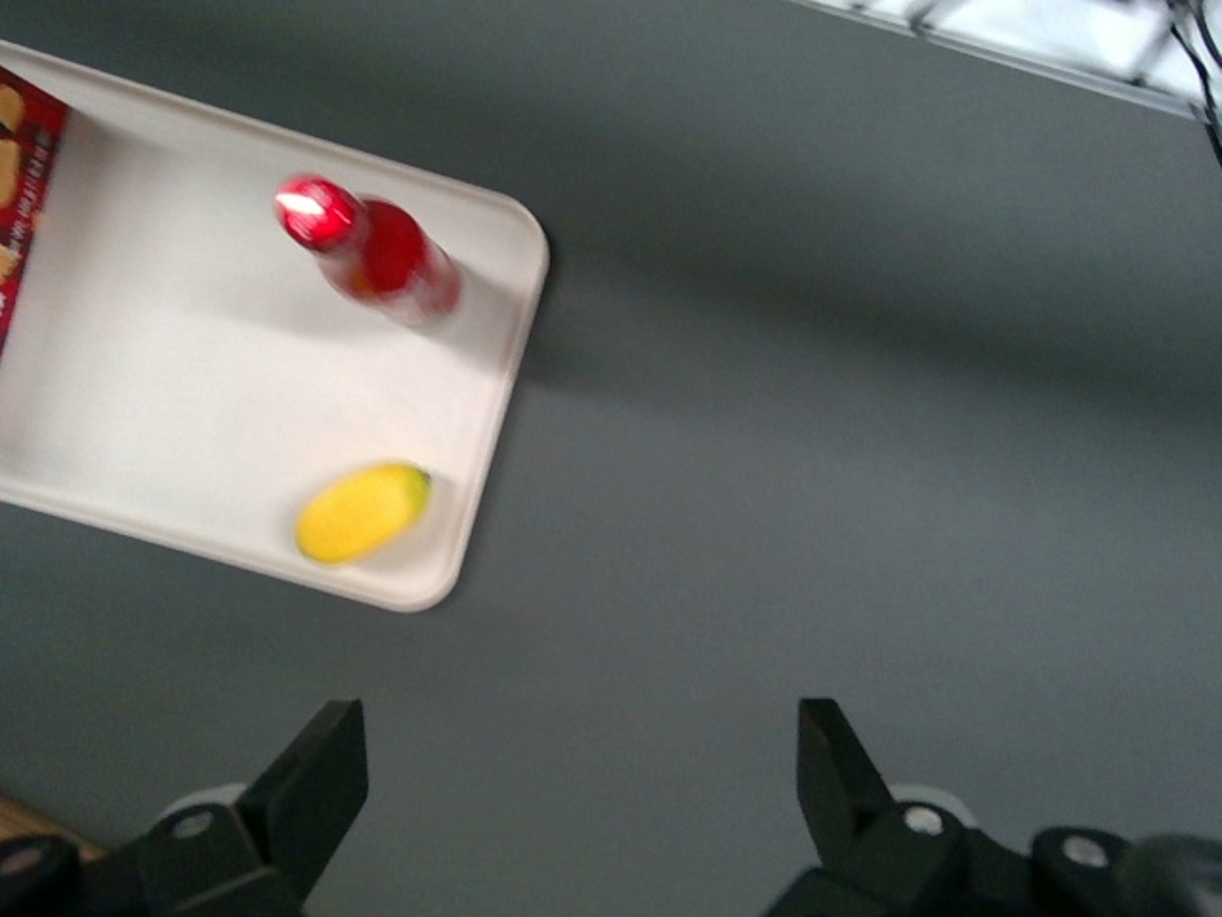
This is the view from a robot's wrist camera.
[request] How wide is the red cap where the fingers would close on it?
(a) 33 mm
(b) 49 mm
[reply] (a)
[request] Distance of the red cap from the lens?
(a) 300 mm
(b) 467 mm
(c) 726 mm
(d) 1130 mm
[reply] (a)
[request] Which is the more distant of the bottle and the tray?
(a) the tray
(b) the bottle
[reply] (a)
